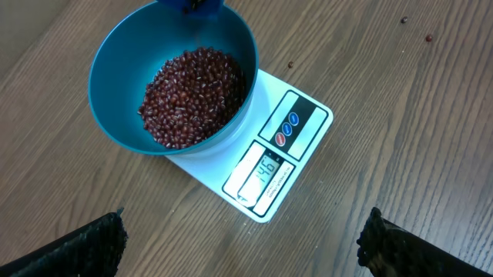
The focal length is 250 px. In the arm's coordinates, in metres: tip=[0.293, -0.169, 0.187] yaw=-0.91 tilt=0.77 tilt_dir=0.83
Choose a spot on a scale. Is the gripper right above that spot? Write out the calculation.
Scale: at (304, 124)
Going straight down, the gripper lands at: (274, 221)
Offset right in the picture ~ 0.038 m
Offset up in the picture ~ 0.106 m
Picture right, in the arm's axes = (cos(yaw), sin(yaw)) = (cos(-0.91), sin(-0.91)) = (0.614, -0.790)
Picture up, in the arm's axes = (-sin(yaw), cos(yaw)) = (0.790, 0.614)
Move = offset right * picture right + offset up * picture up = 0.038 * (0.614, -0.790) + 0.106 * (0.790, 0.614) = (0.107, 0.035) m
Target = tip + move = (0.293, -0.169) + (0.107, 0.035) = (0.400, -0.134) m
Distance to move = sqrt(0.107**2 + 0.035**2) = 0.113 m
Lined up (within 0.02 m)? 0.113 >= 0.02, so no
